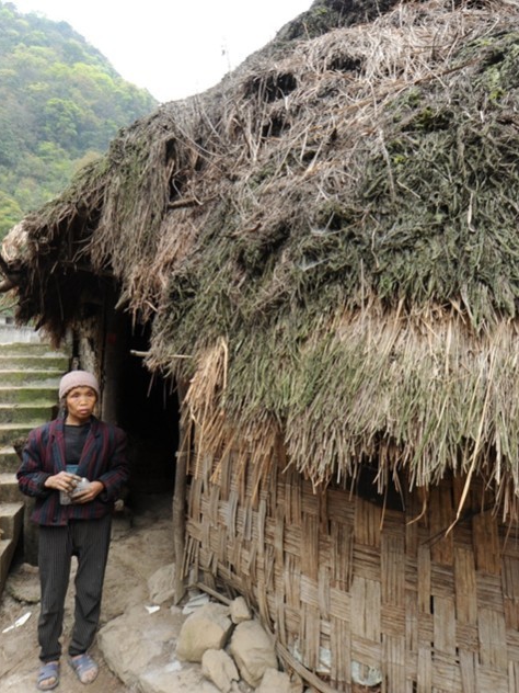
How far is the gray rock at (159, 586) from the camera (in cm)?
352.3
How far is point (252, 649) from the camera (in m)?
2.65
